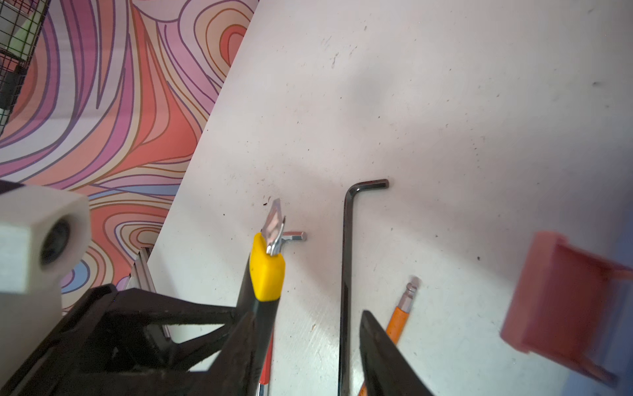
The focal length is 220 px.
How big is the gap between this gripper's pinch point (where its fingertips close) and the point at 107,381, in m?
0.089

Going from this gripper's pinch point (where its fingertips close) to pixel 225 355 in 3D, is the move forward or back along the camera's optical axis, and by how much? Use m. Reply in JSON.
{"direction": "back", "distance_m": 0.024}

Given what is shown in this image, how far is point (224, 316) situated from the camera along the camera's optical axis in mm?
142

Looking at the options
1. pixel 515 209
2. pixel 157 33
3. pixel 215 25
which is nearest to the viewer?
pixel 515 209

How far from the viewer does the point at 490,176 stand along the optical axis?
170 millimetres

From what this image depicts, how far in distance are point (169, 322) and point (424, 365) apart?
0.600 feet

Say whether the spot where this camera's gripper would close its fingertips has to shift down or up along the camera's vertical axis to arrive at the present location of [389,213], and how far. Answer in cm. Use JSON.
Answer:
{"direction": "up", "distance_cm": 3.6}

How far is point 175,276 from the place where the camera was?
0.432 metres

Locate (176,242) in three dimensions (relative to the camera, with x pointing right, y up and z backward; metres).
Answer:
(-0.269, -0.088, -0.467)

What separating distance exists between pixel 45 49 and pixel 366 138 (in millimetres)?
552

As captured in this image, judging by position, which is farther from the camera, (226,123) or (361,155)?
(226,123)

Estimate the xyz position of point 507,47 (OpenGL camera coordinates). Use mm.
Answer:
(170, 116, -184)

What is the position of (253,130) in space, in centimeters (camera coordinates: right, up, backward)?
(-8.9, 10.9, -38.9)

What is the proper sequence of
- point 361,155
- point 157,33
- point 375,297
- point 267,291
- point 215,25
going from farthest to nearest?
1. point 215,25
2. point 157,33
3. point 361,155
4. point 375,297
5. point 267,291

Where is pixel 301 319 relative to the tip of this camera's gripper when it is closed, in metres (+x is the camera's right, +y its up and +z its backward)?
(-0.001, -0.074, -0.146)

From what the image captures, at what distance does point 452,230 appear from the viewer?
0.176 m

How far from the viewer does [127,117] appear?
1.543 feet

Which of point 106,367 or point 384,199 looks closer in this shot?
point 106,367

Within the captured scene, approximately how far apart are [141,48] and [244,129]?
27.8cm

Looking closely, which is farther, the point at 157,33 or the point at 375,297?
the point at 157,33

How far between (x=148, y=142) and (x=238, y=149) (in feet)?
0.858

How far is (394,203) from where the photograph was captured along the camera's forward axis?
210mm

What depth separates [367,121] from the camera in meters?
0.249

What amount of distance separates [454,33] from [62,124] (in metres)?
0.634

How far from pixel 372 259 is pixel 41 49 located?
0.605 metres

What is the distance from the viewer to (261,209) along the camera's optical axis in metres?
0.324

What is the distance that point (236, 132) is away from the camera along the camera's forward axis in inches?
16.58
